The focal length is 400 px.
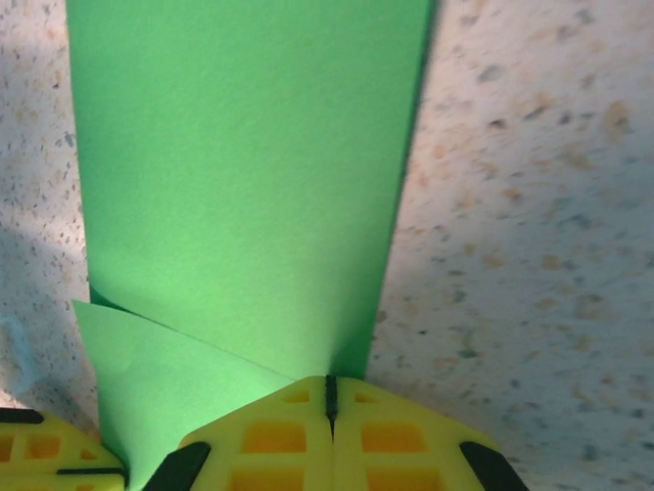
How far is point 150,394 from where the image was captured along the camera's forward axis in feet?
0.43

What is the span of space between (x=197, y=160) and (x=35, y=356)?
0.431ft

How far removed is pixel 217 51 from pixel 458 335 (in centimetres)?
8.1

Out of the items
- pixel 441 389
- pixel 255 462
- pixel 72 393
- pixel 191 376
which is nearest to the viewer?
pixel 255 462

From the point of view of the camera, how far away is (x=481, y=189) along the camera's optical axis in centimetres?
7.0

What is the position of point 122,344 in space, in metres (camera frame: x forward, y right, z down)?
(0.133, -0.069, 0.032)

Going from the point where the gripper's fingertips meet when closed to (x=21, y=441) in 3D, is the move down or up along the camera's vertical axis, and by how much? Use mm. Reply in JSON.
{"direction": "down", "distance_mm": 31}

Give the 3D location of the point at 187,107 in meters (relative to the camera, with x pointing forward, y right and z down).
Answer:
(0.098, -0.035, -0.035)

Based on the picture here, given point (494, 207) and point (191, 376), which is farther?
point (191, 376)

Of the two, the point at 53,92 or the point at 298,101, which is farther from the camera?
the point at 53,92

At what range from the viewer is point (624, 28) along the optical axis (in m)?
0.06

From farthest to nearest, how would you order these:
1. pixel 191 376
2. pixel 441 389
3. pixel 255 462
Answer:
pixel 191 376, pixel 441 389, pixel 255 462

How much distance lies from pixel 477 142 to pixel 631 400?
0.05 m

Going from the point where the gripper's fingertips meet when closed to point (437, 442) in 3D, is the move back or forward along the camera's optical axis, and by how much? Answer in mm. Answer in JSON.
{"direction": "back", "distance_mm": 30}

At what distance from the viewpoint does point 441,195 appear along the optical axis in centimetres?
7.3

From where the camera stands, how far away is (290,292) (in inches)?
3.73

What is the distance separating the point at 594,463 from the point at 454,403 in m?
0.03

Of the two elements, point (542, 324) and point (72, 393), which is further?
point (72, 393)

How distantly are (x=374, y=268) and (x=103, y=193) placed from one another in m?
0.09

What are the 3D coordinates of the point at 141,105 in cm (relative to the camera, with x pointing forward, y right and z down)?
(10.5, -5.0, -3.8)

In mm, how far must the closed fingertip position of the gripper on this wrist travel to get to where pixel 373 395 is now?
16

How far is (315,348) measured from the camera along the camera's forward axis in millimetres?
95

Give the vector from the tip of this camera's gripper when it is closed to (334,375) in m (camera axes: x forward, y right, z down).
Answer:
(0.001, 0.000, -0.005)

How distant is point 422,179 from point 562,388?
0.04 metres

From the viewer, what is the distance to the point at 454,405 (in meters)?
0.08

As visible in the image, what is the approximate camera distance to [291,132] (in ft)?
0.28

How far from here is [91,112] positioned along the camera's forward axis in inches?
4.55
